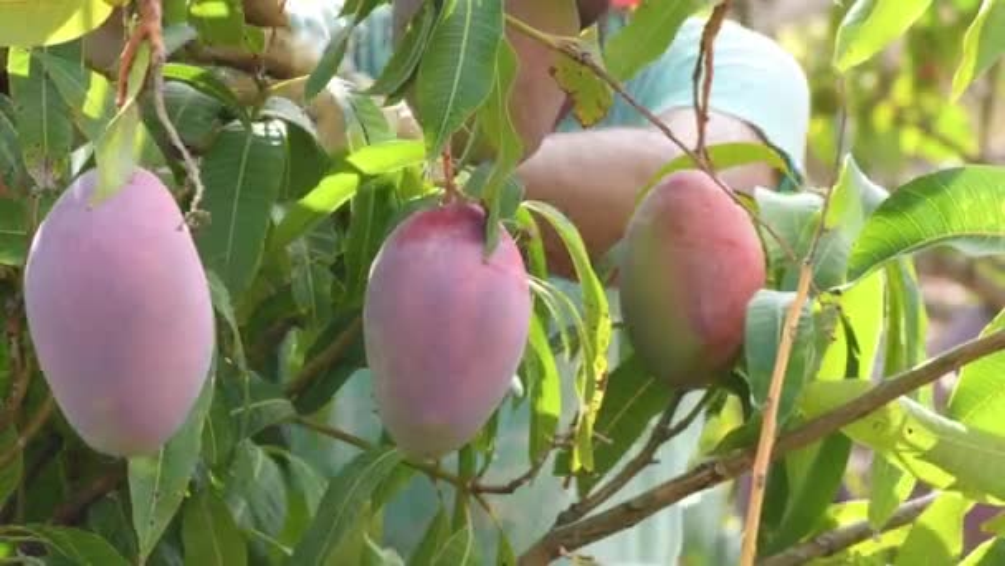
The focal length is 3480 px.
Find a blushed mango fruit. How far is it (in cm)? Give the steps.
Position in the image: (121, 315)
Endpoints: (95, 169), (134, 454)
Span in the image = √((134 − 95)² + (454 − 169)²) = 288 px
Actual span ≈ 12.1 cm
Distance = focal length × actual span ÷ span in the image = 3480 × 12.1 ÷ 288 = 146.2 cm
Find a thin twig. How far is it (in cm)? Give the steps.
Position in the image: (648, 116)
Endpoints: (506, 17), (797, 259)
Span in the image = √((797 − 506)² + (259 − 17)²) = 378 px
Actual span ≈ 18.4 cm
Distance = focal length × actual span ÷ span in the image = 3480 × 18.4 ÷ 378 = 169.4 cm
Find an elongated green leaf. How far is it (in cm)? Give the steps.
Position in the image: (594, 333)
Endpoints: (557, 211), (590, 469)
Span in the image = √((590 − 557)² + (469 − 211)²) = 260 px
Actual span ≈ 13.2 cm
Distance = focal length × actual span ÷ span in the image = 3480 × 13.2 ÷ 260 = 176.7 cm
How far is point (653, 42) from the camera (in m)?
1.700
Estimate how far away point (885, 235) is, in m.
1.811
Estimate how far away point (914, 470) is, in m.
1.827
